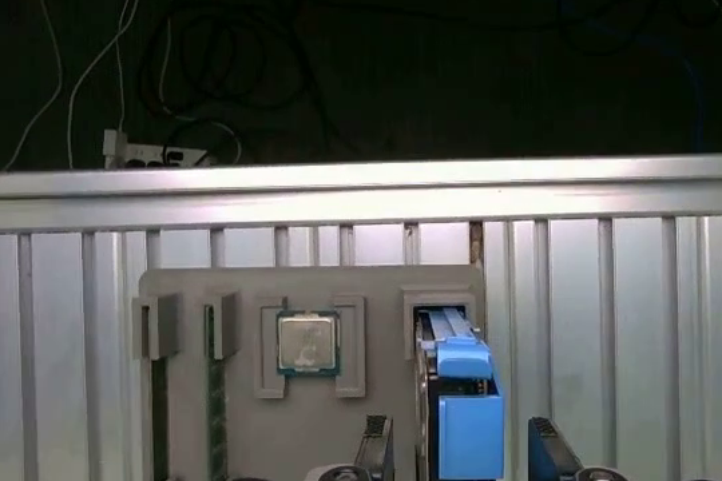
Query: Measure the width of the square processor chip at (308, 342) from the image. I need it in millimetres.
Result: Somewhere near 35 millimetres.
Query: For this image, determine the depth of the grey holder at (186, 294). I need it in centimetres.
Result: Approximately 31.3 centimetres.
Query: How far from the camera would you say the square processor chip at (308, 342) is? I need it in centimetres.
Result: The square processor chip at (308, 342) sits about 30.4 centimetres away.
